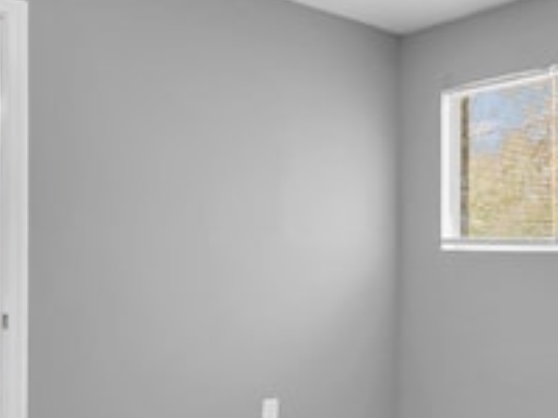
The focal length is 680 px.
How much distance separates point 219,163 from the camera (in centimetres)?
344

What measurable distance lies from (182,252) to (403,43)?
5.76 ft

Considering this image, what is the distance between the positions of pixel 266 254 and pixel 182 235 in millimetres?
422

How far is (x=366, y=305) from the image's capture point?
12.6 ft

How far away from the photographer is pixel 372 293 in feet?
12.7

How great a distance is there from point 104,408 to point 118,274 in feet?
1.82

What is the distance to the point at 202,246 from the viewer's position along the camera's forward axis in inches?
133

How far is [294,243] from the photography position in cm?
363

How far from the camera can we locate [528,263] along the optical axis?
311cm

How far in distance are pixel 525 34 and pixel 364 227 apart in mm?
1364

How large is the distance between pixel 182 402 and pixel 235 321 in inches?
16.9

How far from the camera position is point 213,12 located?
11.3ft

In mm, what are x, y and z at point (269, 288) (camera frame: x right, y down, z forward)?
(-9, 402, 3546)

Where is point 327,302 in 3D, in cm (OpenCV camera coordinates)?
(29, 50, 371)

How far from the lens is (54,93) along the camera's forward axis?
10.2ft

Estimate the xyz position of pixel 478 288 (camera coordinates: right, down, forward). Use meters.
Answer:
(1.03, 0.41, 3.40)

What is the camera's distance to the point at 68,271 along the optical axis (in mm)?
3094

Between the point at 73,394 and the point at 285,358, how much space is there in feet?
3.15
